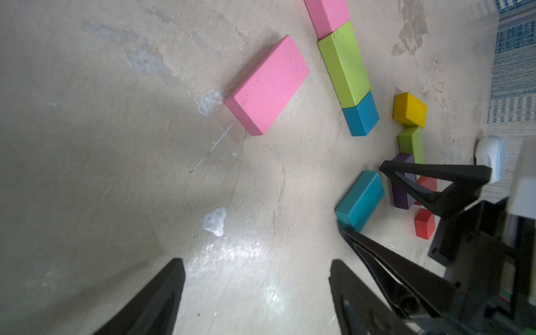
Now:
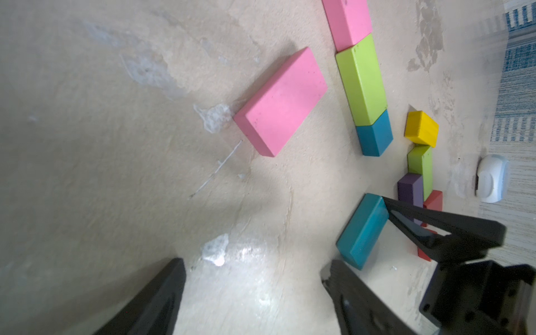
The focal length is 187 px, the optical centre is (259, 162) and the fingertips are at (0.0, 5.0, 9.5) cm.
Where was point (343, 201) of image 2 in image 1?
[334, 180]
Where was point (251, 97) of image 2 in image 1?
[240, 83]
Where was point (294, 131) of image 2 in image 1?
[280, 111]
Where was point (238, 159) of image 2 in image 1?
[231, 139]
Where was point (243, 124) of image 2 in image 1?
[232, 105]
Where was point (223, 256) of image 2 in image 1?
[222, 227]
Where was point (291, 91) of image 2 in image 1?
[275, 75]
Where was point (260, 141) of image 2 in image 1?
[248, 120]
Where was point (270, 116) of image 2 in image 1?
[257, 97]
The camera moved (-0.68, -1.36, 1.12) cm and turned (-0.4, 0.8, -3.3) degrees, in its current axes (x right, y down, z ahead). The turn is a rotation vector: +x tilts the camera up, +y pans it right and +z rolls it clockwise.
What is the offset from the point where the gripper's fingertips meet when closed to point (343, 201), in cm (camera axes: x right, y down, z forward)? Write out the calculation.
In image 1: (334, 180)
Lens distortion: small
Without the rotation = (334, 180) rotated by (0.4, -0.8, 3.3) degrees = (330, 183)
Shift in y = 183 − 201 = -18 px
Pixels from centre = 183 − 162 = 21 px
Depth = (focal length × move down − pixels from centre × move ahead) ÷ shift = (187 × (-1.36) − 21 × 1.12) ÷ (-18) = (-254.32 − 23.52) ÷ (-18) = -277.84 ÷ (-18) = 15.4 cm
Right of the camera ≈ 6.9 cm
Down from the camera ≈ 3.0 cm
Offset = (right, down, depth) − fingertips = (6.9, 3.0, 15.4) − (0.0, 5.0, 9.5) = (6.9, -2.0, 5.9) cm
Would the fingertips close on that exact spot? no
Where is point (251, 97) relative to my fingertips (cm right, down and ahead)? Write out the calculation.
In image 1: (240, 83)
Lens distortion: small, but non-square pixels can throw off triangulation
Depth by eye ≈ 10.3 cm
Right of the camera ≈ -0.4 cm
Down from the camera ≈ -3.4 cm
Offset = (right, down, depth) − fingertips = (-0.4, -3.4, 10.3) − (0.0, 5.0, 9.5) = (-0.4, -8.4, 0.8) cm
Would the fingertips close on that exact spot? no
